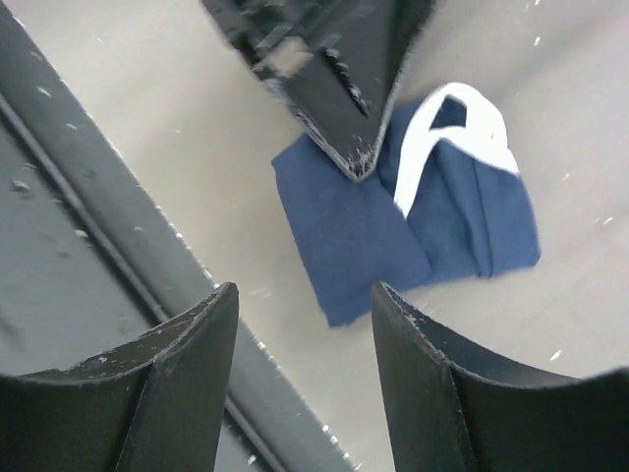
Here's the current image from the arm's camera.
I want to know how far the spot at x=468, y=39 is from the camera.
20.0 cm
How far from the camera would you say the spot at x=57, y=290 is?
20.0 cm
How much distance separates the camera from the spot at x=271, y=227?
20.2 cm
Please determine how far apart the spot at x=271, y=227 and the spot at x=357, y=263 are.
4.8 cm
